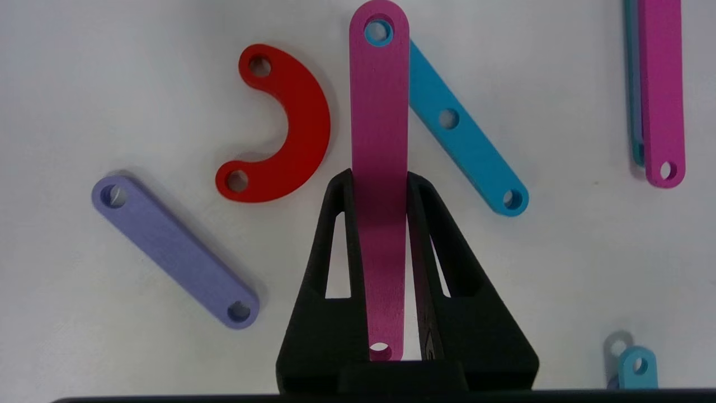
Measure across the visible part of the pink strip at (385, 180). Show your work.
Physical span ≈ 1.8 cm
Endpoints: (353, 180), (406, 180)
Span in pixels = 406 - 353 = 53 px
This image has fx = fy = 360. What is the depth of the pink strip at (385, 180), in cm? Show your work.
Distance from the camera = focal length * physical span / span in pixels = 360 * 1.8 / 53 = 12.2 cm
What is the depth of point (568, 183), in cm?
18.5
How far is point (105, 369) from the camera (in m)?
0.16
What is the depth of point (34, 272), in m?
0.15
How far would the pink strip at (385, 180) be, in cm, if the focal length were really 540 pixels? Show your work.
Distance from the camera = focal length * physical span / span in pixels = 540 * 1.8 / 53 = 18.3 cm
